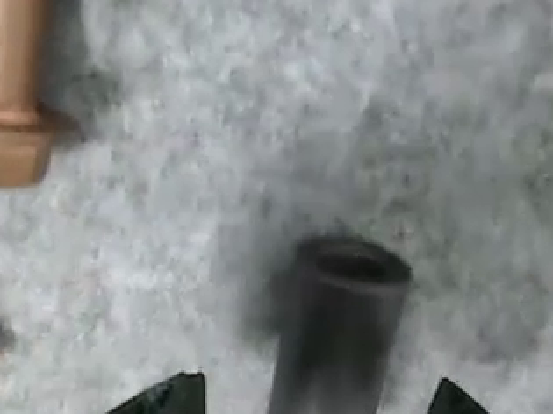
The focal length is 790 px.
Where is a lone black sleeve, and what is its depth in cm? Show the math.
Pixel: (337, 349)
Opposite edges: (279, 338), (386, 366)
Size in pixels = sqrt((386 - 279)^2 + (366 - 338)^2) = 111 px
Actual size: about 1.7 cm
Distance from the camera = focal length * actual size / size in pixels = 790 * 1.7 / 111 = 12.1 cm
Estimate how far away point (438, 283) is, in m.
0.132
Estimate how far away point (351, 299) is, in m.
0.114
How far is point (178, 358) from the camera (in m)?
0.139
